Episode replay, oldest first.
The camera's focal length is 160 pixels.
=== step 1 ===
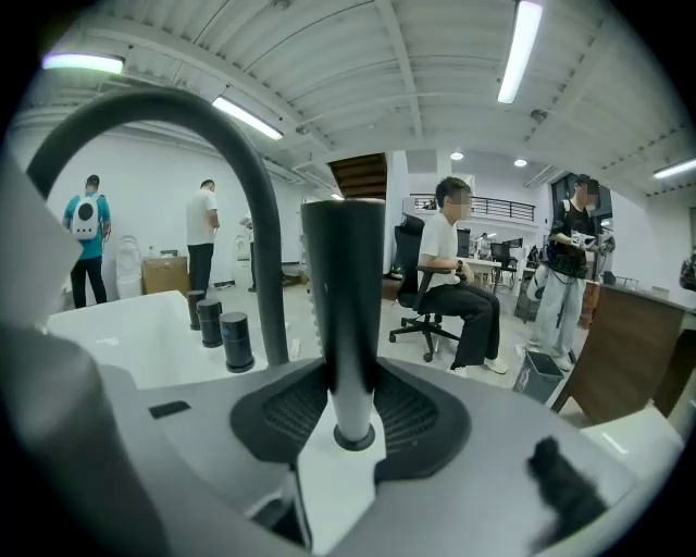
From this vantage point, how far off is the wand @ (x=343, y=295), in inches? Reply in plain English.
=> Seen from the camera, the wand @ (x=343, y=295) lies at a depth of 2.6 inches.
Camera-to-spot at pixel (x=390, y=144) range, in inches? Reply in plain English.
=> The spot at pixel (x=390, y=144) has a depth from the camera of 92.4 inches.
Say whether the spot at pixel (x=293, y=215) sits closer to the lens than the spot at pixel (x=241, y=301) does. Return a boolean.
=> false
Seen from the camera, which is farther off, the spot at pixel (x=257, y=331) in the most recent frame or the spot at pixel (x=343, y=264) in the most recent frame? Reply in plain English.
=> Between the spot at pixel (x=257, y=331) in the most recent frame and the spot at pixel (x=343, y=264) in the most recent frame, the greater distance from the camera belongs to the spot at pixel (x=257, y=331) in the most recent frame.
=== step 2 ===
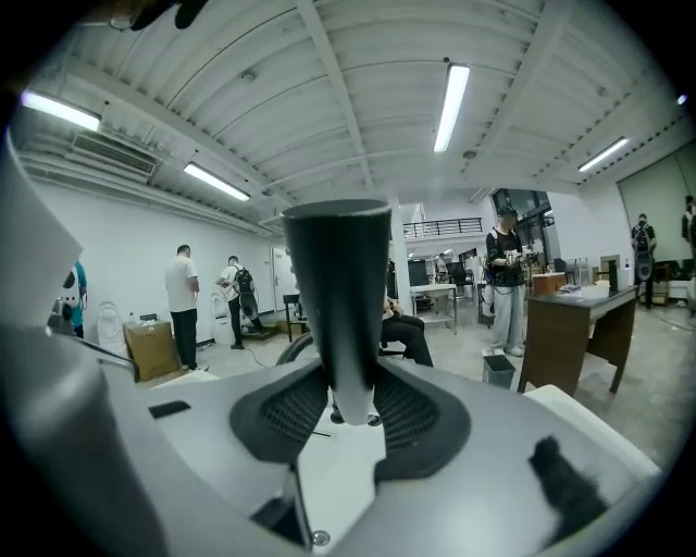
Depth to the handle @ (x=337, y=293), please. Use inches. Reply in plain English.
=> The depth at the handle @ (x=337, y=293) is 2.2 inches.
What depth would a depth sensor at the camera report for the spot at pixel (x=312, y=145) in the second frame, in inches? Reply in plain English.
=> The distance between the lens and the spot at pixel (x=312, y=145) in the second frame is 76.7 inches.
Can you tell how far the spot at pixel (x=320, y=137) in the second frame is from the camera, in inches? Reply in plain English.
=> Along the camera's viewing axis, the spot at pixel (x=320, y=137) in the second frame is 71.8 inches out.
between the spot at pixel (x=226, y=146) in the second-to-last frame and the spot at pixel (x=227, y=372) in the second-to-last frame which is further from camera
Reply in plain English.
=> Checking the spot at pixel (x=226, y=146) in the second-to-last frame against the spot at pixel (x=227, y=372) in the second-to-last frame, the farther from the camera turns out to be the spot at pixel (x=227, y=372) in the second-to-last frame.
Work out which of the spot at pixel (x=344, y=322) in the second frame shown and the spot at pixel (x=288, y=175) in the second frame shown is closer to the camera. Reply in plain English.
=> Comparing the spot at pixel (x=344, y=322) in the second frame shown and the spot at pixel (x=288, y=175) in the second frame shown, the smaller distance from the camera belongs to the spot at pixel (x=344, y=322) in the second frame shown.
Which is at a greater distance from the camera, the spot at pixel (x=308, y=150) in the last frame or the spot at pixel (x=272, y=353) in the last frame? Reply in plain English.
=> Of the spot at pixel (x=308, y=150) in the last frame and the spot at pixel (x=272, y=353) in the last frame, the one with the larger depth is the spot at pixel (x=272, y=353) in the last frame.
